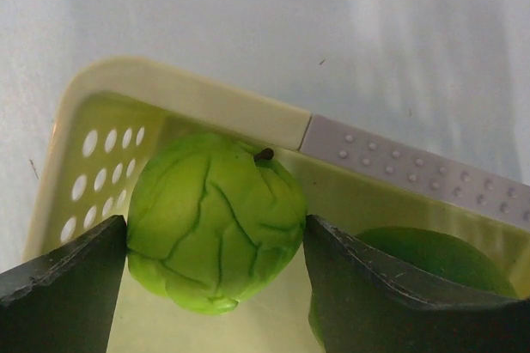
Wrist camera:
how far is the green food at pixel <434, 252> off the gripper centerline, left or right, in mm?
84 millimetres right, approximately.

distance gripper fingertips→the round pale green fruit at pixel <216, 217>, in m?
Around 0.027 metres, I'd say.

